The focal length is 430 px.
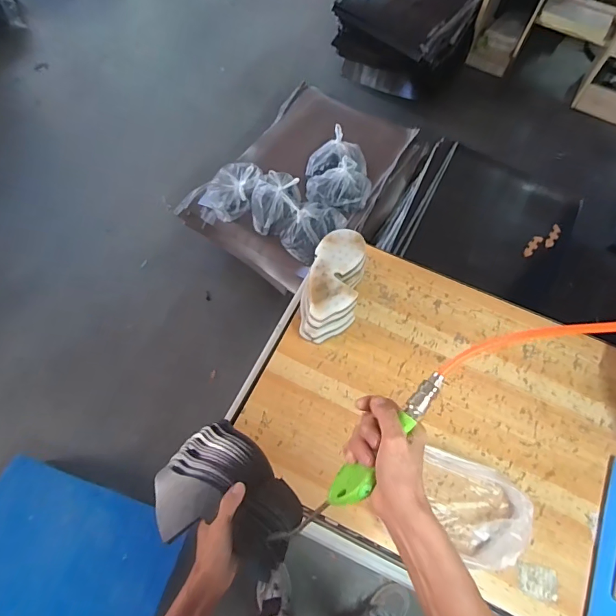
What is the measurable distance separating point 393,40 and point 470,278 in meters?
1.44

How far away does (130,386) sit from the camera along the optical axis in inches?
64.41

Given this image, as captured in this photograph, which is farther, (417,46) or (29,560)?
(417,46)

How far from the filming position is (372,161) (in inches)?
73.19

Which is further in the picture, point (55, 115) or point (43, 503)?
point (55, 115)

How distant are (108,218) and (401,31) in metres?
1.75

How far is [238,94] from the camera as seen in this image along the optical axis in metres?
2.40

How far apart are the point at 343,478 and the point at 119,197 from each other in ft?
6.13

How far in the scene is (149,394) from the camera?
1624 mm

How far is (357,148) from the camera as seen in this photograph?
5.842 ft

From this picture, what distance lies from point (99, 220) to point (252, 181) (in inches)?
29.65

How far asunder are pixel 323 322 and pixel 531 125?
217.4 cm

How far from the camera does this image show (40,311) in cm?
169.9

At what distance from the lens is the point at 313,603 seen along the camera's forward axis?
4.279 ft

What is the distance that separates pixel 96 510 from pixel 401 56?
8.004 ft

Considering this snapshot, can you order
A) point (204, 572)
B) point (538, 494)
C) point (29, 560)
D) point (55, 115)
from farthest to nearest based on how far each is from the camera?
1. point (55, 115)
2. point (29, 560)
3. point (538, 494)
4. point (204, 572)

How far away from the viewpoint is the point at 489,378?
3.034 ft

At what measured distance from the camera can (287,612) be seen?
1.21 meters

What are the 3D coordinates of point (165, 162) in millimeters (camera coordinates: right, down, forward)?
(-696, -709, 2081)

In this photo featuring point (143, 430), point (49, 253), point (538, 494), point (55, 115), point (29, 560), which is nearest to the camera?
point (538, 494)

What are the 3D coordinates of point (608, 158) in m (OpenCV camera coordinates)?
(1.651, -0.823, 2.337)

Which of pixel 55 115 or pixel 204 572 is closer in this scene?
pixel 204 572

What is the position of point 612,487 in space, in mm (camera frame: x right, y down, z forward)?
(596, 351, 833)
